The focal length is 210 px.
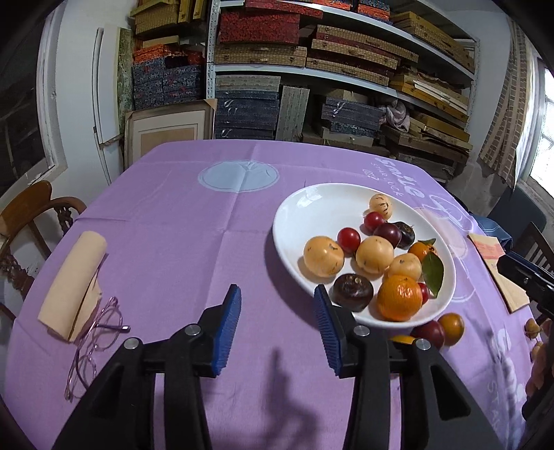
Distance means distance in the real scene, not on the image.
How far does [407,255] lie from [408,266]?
0.02 metres

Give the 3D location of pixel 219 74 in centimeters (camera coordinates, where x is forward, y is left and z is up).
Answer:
(98.1, 36.2, 98.2)

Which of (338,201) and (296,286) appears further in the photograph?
(338,201)

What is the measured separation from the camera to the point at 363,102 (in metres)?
1.17

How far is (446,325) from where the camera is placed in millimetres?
159

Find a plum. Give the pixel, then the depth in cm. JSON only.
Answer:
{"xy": [432, 334], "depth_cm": 14.7}

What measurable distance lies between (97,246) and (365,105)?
1.46 m

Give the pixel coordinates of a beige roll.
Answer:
(74, 280)

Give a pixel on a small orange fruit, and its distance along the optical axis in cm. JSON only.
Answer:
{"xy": [451, 324], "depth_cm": 15.7}

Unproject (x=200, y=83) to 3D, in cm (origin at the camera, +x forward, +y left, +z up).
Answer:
(101.9, 48.9, 95.7)

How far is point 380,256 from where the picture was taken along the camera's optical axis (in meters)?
0.22

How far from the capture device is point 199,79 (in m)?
1.00

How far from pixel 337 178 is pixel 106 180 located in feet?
4.60

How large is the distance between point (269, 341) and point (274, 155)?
0.46m

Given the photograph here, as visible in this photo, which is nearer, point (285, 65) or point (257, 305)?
point (257, 305)

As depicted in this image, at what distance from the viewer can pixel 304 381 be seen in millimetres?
150

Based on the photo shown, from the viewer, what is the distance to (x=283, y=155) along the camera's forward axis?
0.53 m

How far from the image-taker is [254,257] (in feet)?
0.83

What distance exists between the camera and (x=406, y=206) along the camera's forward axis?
1.029 feet

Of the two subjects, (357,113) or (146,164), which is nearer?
(146,164)

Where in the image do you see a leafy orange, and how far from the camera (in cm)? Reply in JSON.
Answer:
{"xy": [399, 301], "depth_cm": 16.6}

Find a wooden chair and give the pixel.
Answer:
[31, 215]

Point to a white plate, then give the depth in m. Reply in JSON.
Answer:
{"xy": [312, 197], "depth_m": 0.316}
